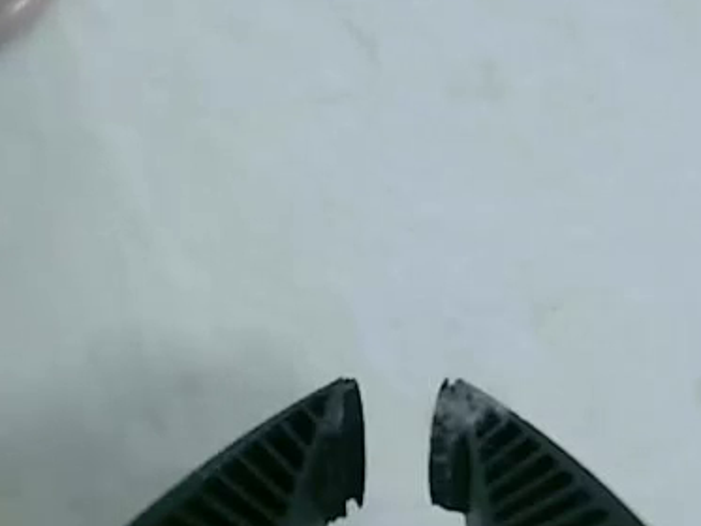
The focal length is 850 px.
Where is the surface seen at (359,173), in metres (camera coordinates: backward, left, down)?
(-0.181, -0.002, -0.019)

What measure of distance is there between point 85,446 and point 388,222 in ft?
0.242

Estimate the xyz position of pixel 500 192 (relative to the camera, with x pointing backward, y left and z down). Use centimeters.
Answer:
(-18.9, -3.4, -1.6)

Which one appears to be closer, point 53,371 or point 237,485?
point 237,485

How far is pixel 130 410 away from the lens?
162mm

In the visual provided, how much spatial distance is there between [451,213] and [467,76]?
3.2cm

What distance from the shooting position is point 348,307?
0.176 meters

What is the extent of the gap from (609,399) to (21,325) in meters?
0.123

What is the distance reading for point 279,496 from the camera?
4.26 inches

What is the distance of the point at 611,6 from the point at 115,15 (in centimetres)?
11.4

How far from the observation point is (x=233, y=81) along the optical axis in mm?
178

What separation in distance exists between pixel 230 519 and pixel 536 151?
0.121 metres

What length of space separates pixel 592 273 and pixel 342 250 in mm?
59

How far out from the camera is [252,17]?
0.594ft

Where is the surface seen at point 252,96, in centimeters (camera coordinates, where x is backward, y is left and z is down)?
(-17.8, 2.0, -3.4)

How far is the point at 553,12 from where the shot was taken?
20.0 cm

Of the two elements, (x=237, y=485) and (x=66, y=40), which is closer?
(x=237, y=485)

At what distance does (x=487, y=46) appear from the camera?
0.637ft

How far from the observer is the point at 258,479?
0.361 ft

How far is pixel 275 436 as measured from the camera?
12.0cm
